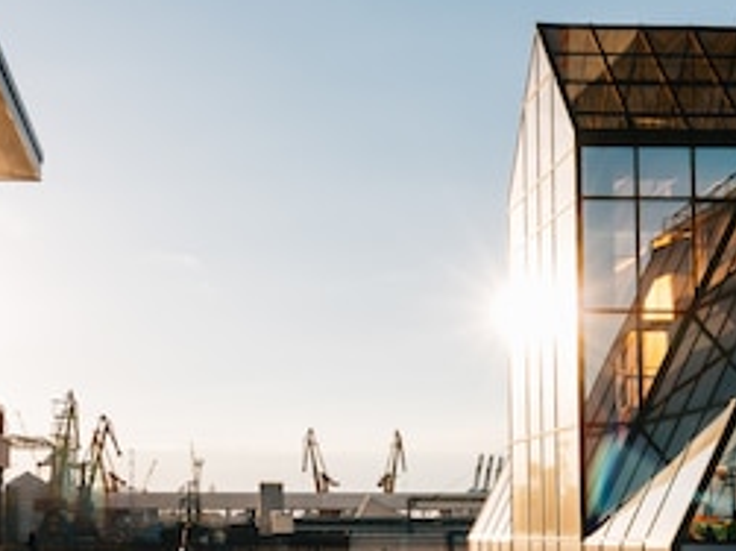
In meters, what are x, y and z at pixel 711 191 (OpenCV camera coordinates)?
(6.68, -1.61, 32.22)

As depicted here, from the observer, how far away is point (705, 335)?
2942cm

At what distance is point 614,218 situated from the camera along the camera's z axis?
105 ft

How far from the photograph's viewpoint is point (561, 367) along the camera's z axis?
108 feet

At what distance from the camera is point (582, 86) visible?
33415 millimetres

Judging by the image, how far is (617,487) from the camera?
30204mm

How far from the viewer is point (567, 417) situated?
32171mm

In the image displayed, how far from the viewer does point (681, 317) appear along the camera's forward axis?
102 ft

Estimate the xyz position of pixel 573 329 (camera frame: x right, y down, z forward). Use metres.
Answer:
(4.00, 1.08, 31.96)

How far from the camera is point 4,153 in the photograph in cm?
3416

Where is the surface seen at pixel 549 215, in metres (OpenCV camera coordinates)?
(3.77, -1.23, 34.12)

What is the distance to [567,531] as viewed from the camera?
32053 millimetres
